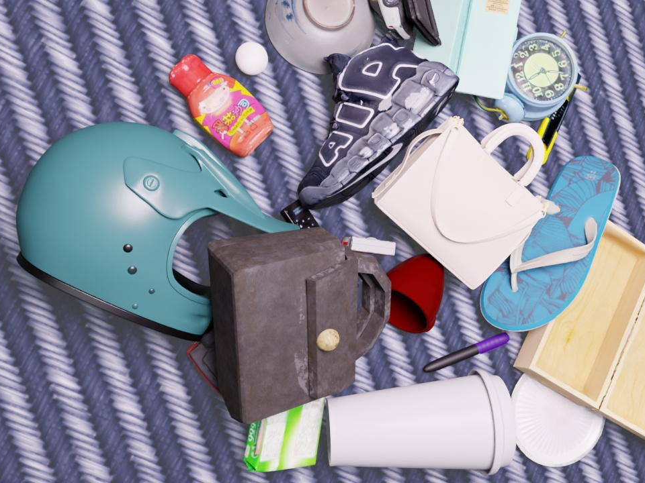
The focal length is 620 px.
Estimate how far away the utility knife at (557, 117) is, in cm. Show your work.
Opposite edges: (585, 87), (543, 162)
Real size across the view ≈ 12.7 cm
Size in the image = √((585 − 543)² + (162 − 87)²) = 86 px
Depth = focal length × real size / size in the image = 620 × 12.7 / 86 = 91.6 cm
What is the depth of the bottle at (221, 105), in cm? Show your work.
Opposite edges: (177, 63), (260, 143)
Real size across the view ≈ 14.3 cm
Size in the image = √((260 − 177)² + (143 − 63)²) = 115 px
Depth = focal length × real size / size in the image = 620 × 14.3 / 115 = 77.1 cm
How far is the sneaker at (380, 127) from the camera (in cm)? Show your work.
Opposite edges: (382, 43), (346, 200)
Real size across the view ≈ 20.3 cm
Size in the image = √((382 − 346)² + (200 − 43)²) = 161 px
Depth = focal length × real size / size in the image = 620 × 20.3 / 161 = 78.2 cm
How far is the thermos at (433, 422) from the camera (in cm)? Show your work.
Opposite edges: (326, 423), (515, 423)
Real size across the view ≈ 23.8 cm
Size in the image = 515 − 326 = 189 px
Depth = focal length × real size / size in the image = 620 × 23.8 / 189 = 78.1 cm
